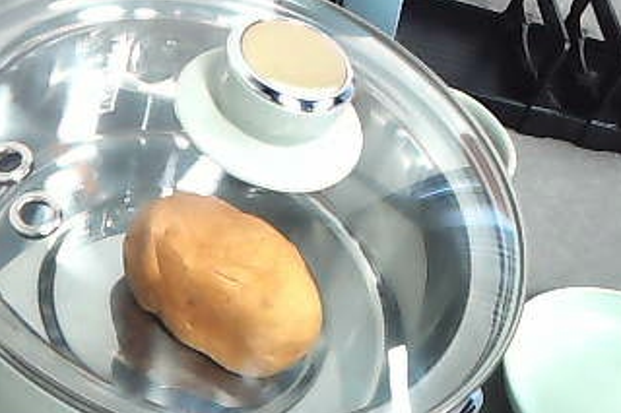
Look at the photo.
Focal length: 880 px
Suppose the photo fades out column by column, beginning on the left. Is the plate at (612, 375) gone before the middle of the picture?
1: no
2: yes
1: no
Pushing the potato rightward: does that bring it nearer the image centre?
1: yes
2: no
1: yes
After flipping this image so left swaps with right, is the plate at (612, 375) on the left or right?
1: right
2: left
2: left
